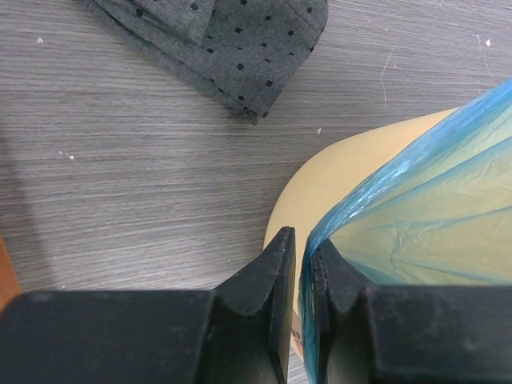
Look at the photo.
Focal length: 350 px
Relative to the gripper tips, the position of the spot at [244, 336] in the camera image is lower.
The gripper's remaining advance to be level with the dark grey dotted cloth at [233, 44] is 0.147 metres.
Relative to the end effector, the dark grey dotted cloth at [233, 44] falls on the left.
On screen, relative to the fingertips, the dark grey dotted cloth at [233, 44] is higher.
